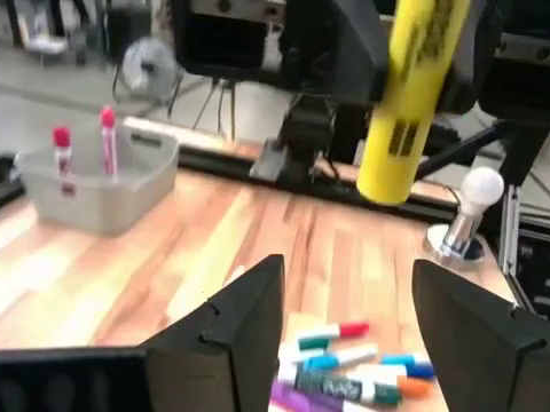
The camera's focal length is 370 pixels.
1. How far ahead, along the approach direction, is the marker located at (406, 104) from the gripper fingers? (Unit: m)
About 0.007 metres
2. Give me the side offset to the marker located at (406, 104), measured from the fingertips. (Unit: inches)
Right: 0.5 inches
